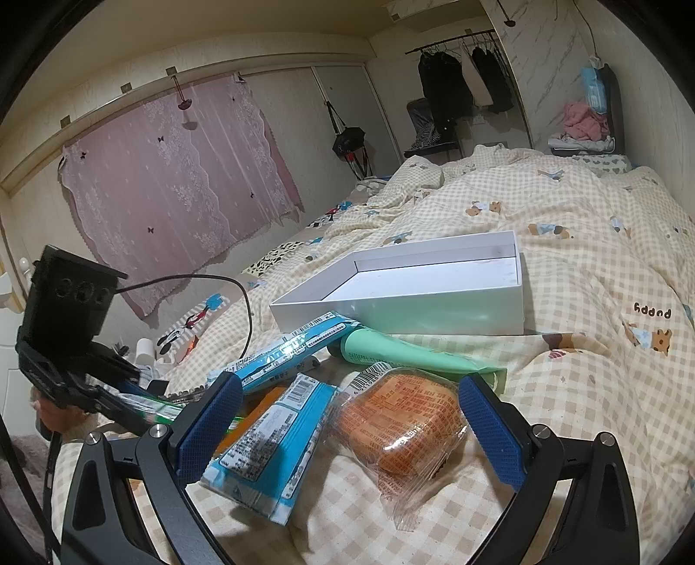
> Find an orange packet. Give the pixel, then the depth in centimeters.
[404, 417], 11.8 cm
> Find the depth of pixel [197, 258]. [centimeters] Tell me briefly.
About 138.6 cm.
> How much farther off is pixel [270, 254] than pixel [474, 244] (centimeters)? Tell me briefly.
Looks like 96.5 cm.
